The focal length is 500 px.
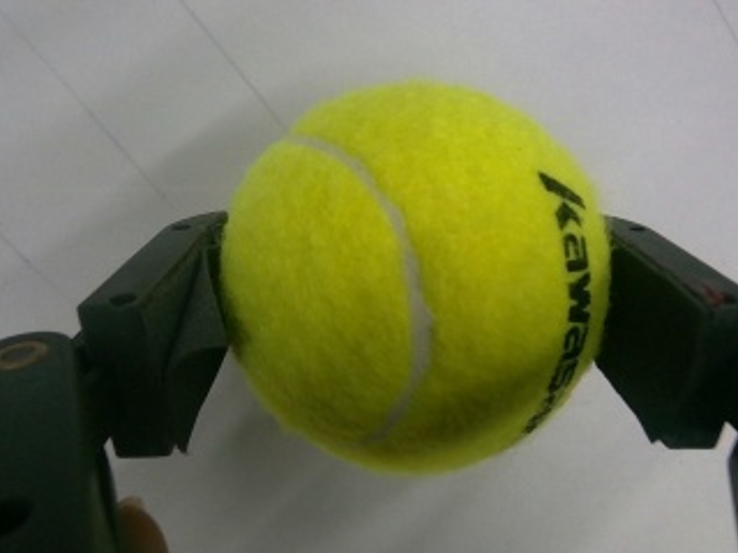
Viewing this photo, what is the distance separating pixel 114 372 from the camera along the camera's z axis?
0.065 meters

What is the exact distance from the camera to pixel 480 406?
2.48 inches

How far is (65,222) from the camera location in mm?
109

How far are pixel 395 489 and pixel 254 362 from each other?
0.253 ft

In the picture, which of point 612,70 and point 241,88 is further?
point 612,70

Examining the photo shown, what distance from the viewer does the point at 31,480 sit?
4.6cm

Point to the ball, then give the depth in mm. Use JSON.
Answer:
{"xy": [411, 277], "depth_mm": 58}

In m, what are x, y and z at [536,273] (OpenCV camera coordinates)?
(0.020, 0.000, 0.060)

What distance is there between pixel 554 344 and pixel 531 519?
0.100 metres

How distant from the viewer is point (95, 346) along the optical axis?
6.4cm

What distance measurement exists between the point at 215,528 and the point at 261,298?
3.24 inches

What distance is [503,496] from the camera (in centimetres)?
13.7

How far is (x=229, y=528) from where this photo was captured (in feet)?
0.398

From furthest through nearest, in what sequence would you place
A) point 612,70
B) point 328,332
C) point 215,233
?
point 612,70 > point 215,233 > point 328,332

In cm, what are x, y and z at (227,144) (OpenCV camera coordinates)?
(-3.2, -3.0, 11.5)

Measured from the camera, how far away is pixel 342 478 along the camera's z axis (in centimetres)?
12.6

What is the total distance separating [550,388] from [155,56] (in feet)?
0.345

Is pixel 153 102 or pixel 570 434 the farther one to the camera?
pixel 570 434
